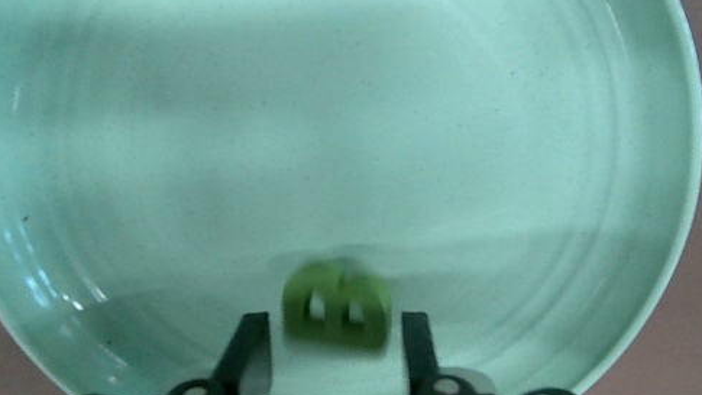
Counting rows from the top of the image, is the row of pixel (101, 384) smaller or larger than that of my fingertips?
The row number is larger for pixel (101, 384).
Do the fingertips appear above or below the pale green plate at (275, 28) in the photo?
In the photo, the fingertips are below the pale green plate at (275, 28).
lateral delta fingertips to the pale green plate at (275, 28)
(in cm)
About 1.5 cm to the left.
